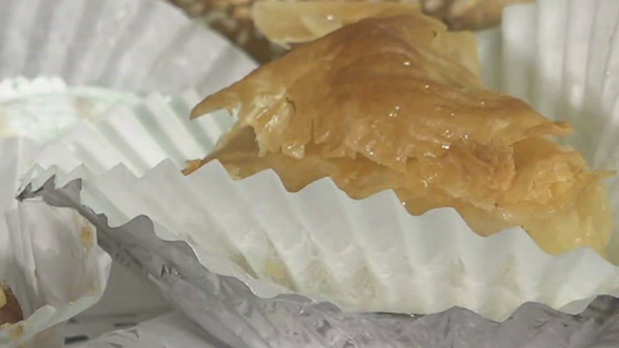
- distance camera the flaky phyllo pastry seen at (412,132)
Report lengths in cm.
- about 17.7 centimeters
